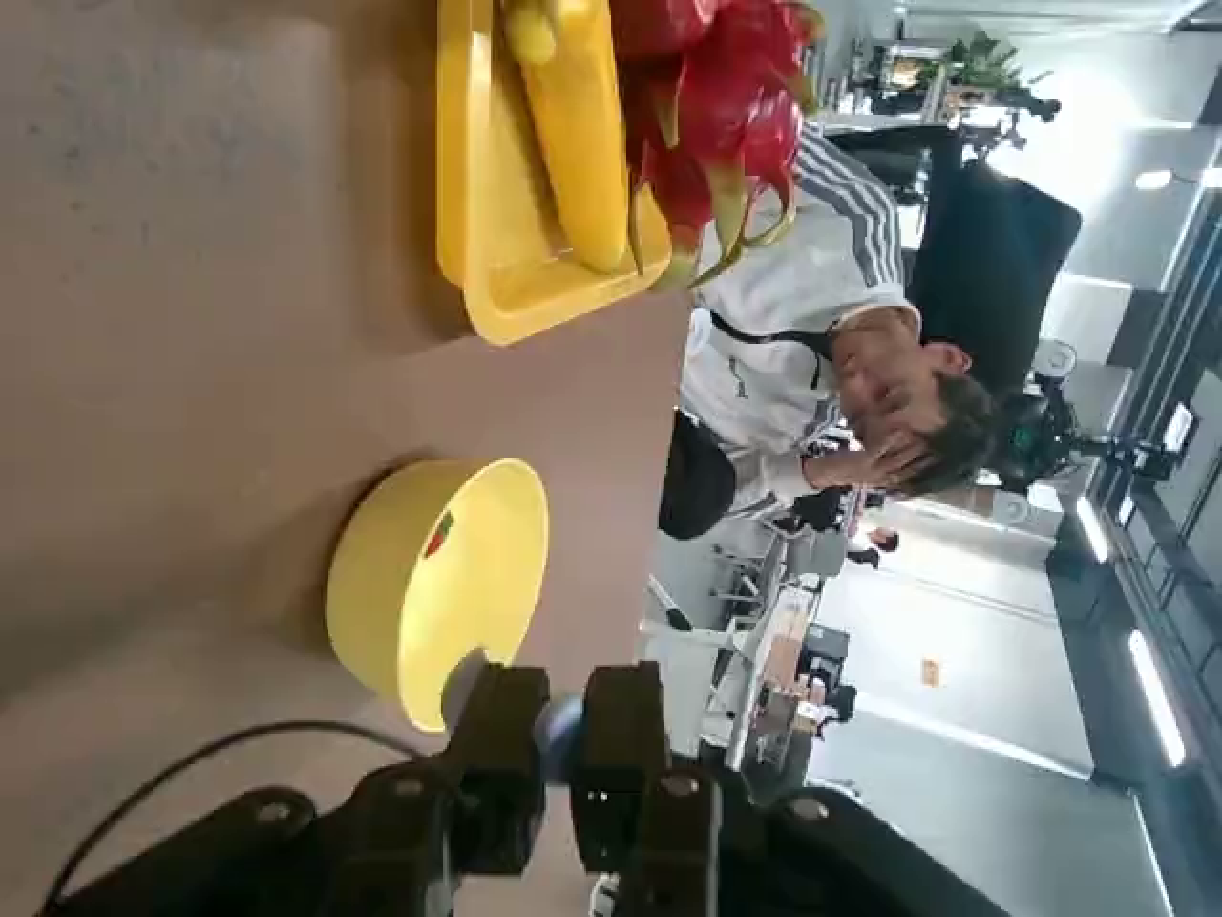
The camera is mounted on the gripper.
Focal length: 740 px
- What would you say the width of the yellow bowl located at (440, 562) is?
- 0.111 m.
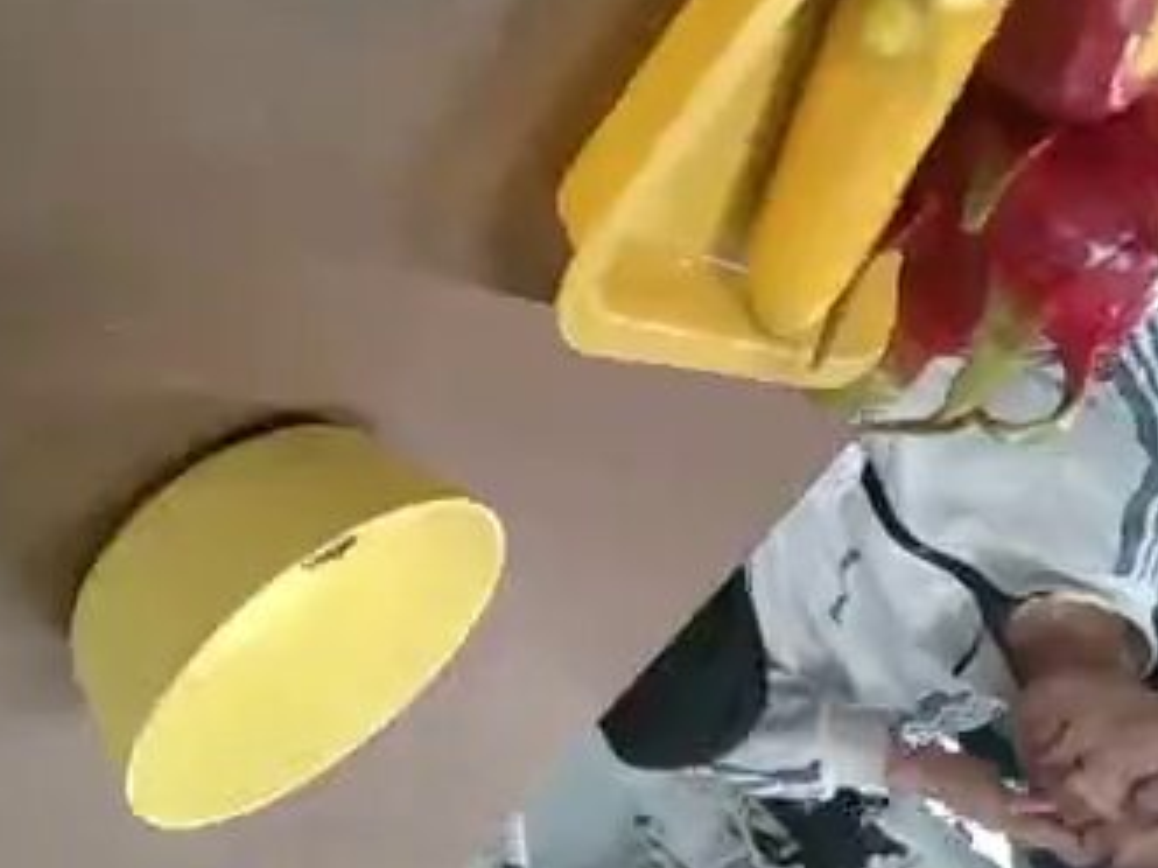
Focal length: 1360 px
- What would you say the width of the round yellow bowl located at (197, 610) is?
- 0.100 m.
